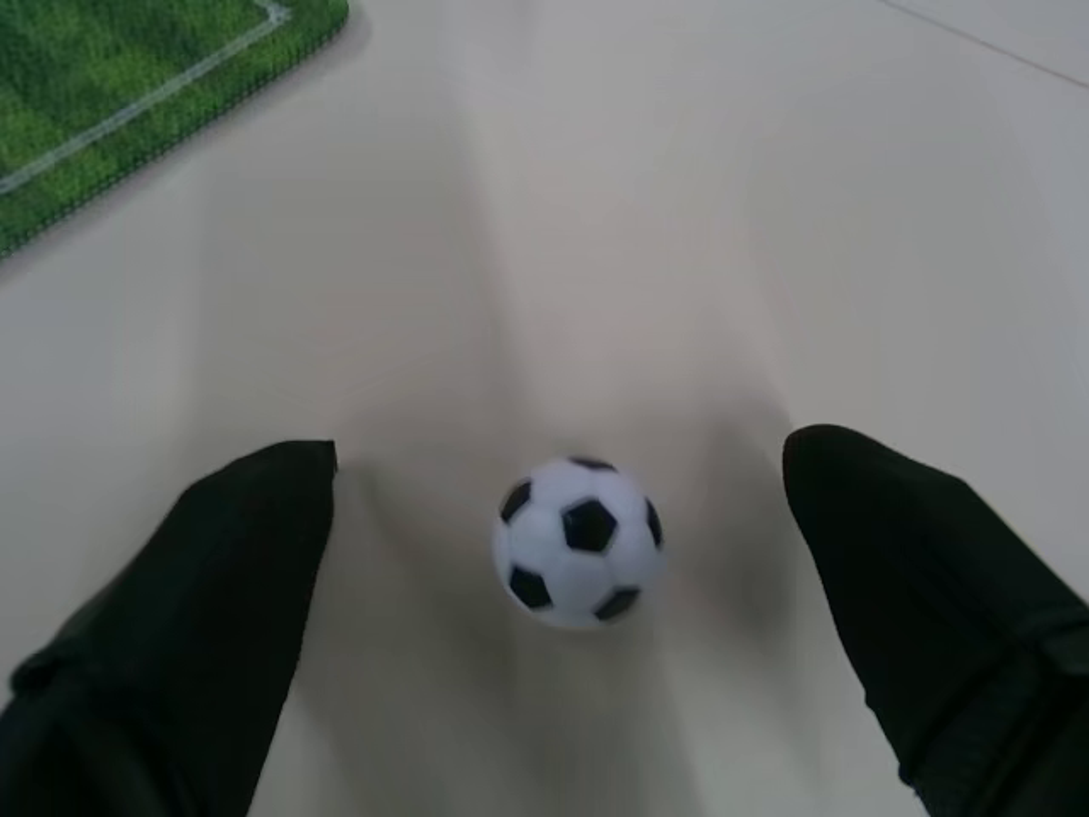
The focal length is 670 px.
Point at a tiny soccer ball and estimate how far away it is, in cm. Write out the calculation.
Pixel: (579, 542)
Edges: (516, 484), (635, 603)
Size in the image = √((635 - 516)² + (603 - 484)²) = 168 px
Real size ≈ 2.3 cm
Distance = focal length × real size / size in the image = 670 × 2.3 / 168 = 9.2 cm
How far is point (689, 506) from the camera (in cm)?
10.3
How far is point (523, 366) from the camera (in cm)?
11.3
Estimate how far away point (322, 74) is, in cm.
13.5
